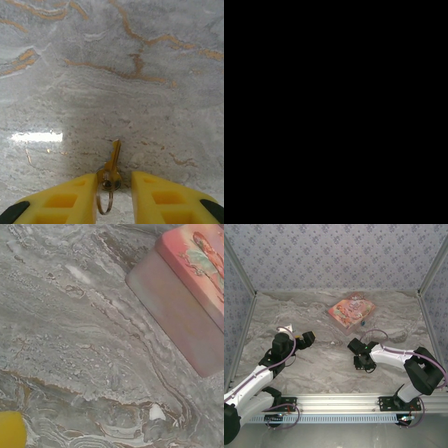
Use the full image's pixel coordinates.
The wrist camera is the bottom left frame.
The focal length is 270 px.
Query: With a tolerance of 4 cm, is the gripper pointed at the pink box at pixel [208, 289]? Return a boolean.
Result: false
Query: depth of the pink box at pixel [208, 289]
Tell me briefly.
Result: Maybe 30 cm.
